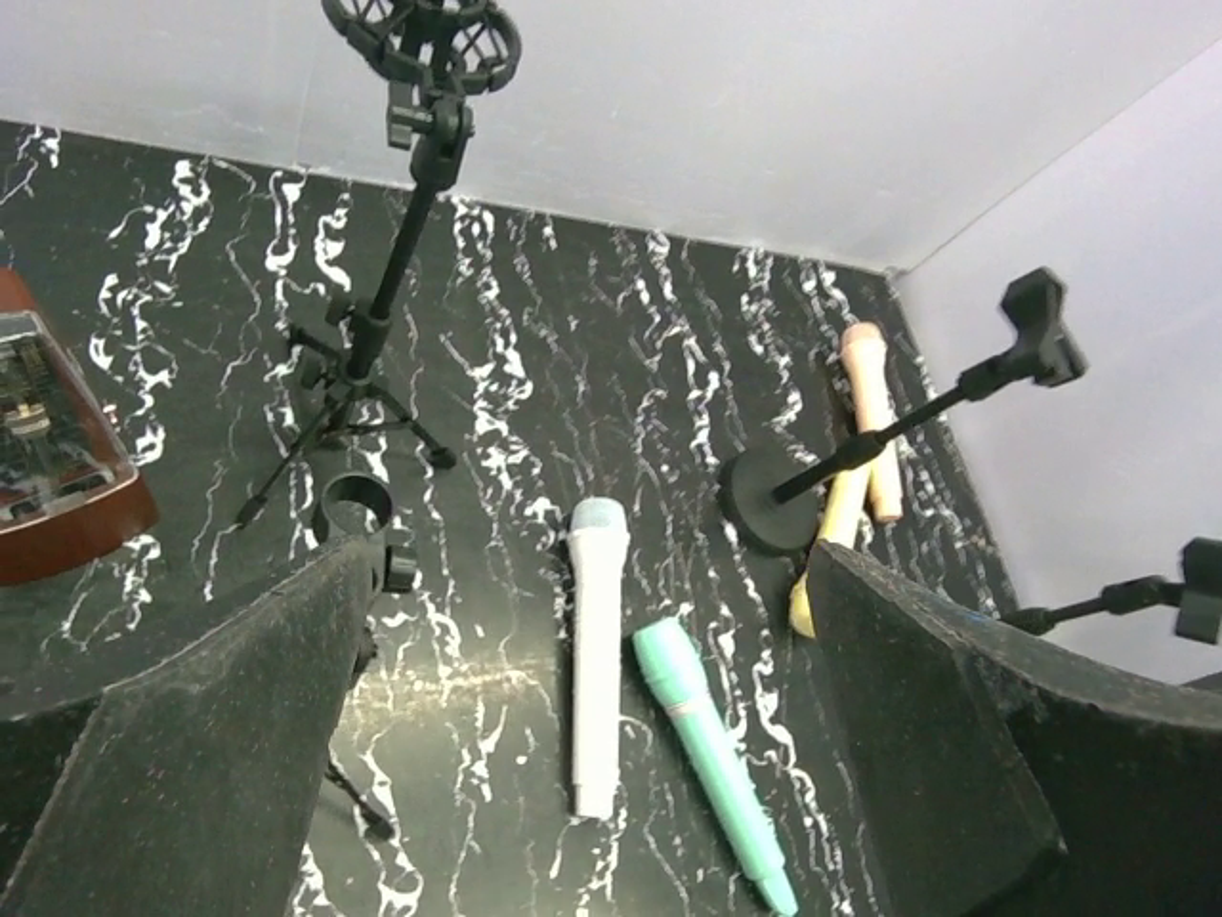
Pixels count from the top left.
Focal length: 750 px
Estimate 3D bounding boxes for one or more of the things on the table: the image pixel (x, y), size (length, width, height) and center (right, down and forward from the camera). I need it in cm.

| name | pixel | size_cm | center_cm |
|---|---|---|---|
| black microphone stand | [445, 127] | [11.9, 9.5, 30.8] | [-13.4, -6.7, 43.3] |
| white microphone | [598, 537] | [22.7, 4.0, 4.5] | [-1.3, 14.3, 56.2] |

